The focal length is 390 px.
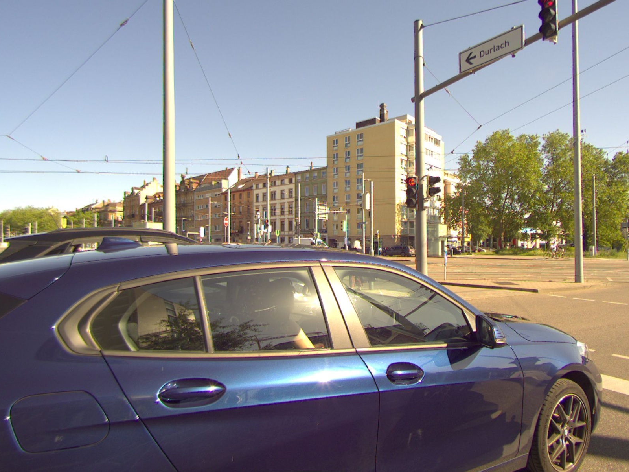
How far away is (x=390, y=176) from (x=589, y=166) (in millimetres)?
32060

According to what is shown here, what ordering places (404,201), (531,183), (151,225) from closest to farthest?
(151,225), (404,201), (531,183)

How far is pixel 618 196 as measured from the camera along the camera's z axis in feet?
203

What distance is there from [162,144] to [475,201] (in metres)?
62.8

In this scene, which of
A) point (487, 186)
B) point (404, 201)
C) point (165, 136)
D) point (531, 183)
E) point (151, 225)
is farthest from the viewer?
point (487, 186)

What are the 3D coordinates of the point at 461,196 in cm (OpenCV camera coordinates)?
(2529, -638, 6650)

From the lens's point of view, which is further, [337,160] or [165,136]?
[337,160]

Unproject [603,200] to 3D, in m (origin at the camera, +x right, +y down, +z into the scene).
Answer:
(46.29, -5.43, 62.29)

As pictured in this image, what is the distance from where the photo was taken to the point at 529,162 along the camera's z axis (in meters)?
57.1

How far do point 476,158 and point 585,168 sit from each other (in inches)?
631

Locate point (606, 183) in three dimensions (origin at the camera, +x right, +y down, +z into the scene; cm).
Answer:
(4794, -819, 6378)

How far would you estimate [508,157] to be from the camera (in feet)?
196

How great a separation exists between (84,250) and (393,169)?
226 feet

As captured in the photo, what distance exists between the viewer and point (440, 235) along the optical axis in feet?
170

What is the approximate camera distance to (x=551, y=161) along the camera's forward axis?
65.5 meters

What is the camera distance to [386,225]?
68.8 meters

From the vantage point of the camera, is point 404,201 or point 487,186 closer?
point 404,201

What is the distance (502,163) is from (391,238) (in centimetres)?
2082

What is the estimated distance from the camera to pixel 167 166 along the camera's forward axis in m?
8.54

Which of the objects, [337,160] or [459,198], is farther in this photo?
[337,160]

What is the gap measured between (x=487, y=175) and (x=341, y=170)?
1025 inches

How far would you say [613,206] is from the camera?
64.3m

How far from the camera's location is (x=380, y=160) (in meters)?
69.7
